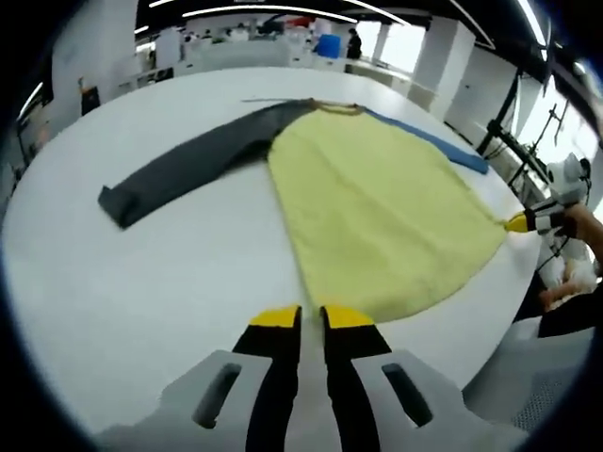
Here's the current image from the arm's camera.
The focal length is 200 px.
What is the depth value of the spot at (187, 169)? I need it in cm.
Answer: Approx. 20.6 cm.
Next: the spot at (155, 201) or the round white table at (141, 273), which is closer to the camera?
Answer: The round white table at (141, 273).
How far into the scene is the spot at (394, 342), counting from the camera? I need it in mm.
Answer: Approx. 125 mm.
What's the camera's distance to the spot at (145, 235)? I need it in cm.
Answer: Approx. 14.5 cm.
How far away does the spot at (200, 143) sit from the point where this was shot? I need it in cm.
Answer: Approx. 24.3 cm.
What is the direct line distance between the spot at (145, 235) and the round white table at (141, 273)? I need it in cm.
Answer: Approx. 4.0 cm.
